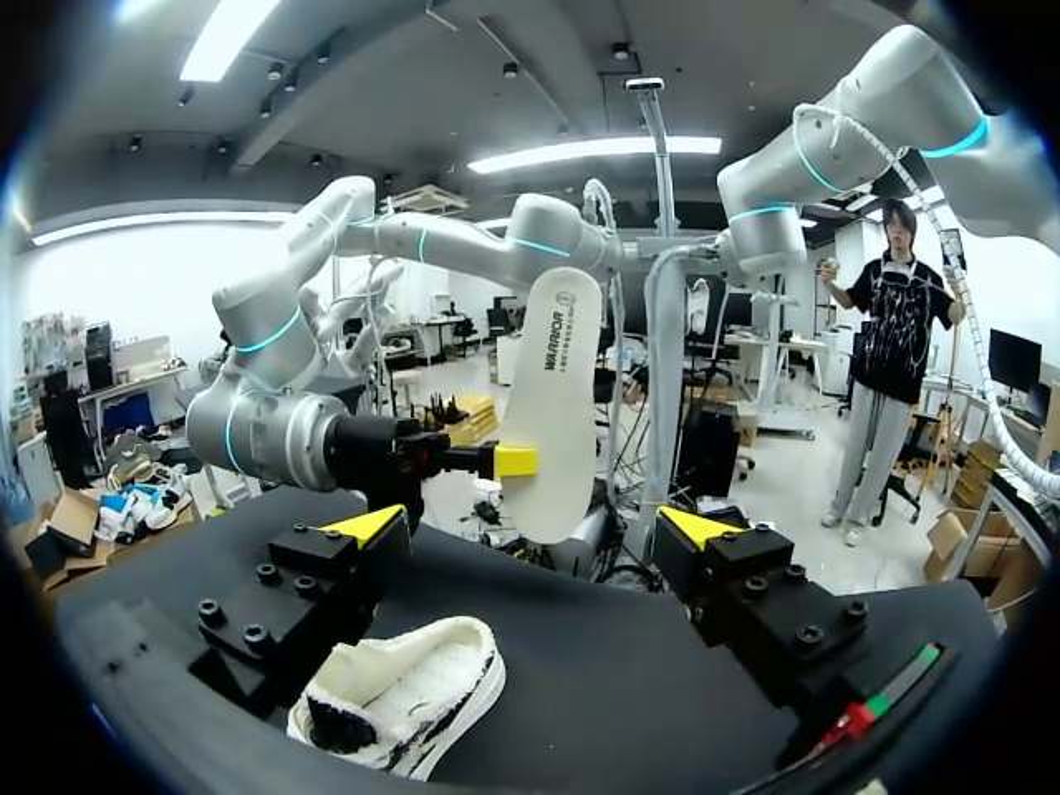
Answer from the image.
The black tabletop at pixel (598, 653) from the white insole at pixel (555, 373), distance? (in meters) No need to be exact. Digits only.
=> 0.26
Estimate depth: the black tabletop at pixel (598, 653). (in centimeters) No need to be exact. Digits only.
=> 25
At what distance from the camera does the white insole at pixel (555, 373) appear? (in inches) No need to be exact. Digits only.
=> 12
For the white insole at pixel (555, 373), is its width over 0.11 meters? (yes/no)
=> No
